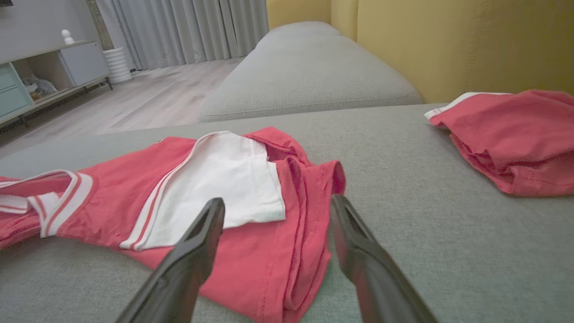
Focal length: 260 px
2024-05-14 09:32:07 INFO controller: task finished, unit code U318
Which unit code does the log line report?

The log line reports unit code U318.

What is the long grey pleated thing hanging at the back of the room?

A curtain

For this image, is the camera closer to point (252, 29) or not, when compared with point (49, 110)?

no

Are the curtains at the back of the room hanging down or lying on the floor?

Hanging down

please estimate depth for point (52, 21)
Give it in m. Roughly is fine. Just the number.

2.50

How far from the camera would you say the yellow backrest located at (490, 26) is? Give it in m. Roughly is fine. Just the number.

0.50

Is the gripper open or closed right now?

Open

